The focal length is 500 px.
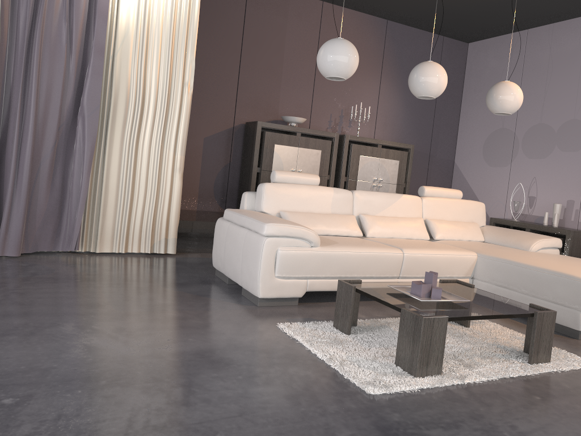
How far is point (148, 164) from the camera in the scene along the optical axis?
4.33 m

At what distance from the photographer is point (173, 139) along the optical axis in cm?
440

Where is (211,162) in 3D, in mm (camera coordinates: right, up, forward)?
(-904, 351, 5778)

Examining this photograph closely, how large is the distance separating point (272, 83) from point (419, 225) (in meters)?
2.70

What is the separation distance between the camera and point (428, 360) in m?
2.24

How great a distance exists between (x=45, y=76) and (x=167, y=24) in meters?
1.11

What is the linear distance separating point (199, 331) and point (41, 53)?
2.53 metres

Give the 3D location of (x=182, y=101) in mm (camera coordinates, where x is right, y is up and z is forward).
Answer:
(-953, 804, 4430)

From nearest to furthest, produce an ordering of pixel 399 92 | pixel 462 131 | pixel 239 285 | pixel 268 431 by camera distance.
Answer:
pixel 268 431
pixel 239 285
pixel 399 92
pixel 462 131

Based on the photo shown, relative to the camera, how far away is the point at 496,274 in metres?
3.70

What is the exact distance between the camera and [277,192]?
3817mm

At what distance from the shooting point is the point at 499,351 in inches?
108

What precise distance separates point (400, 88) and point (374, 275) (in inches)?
160

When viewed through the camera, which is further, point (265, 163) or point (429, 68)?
point (265, 163)

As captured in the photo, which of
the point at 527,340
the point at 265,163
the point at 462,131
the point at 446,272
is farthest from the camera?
the point at 462,131

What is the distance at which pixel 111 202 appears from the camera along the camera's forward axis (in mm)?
4217

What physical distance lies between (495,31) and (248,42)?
336cm

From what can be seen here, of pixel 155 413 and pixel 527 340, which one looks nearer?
pixel 155 413

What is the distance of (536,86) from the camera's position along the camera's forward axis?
629 cm

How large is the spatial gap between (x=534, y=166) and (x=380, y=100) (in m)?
2.10

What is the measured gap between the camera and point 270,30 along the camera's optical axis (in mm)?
5961

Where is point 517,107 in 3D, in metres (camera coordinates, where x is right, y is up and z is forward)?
(1.96, 0.74, 4.35)

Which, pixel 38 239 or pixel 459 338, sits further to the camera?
pixel 38 239
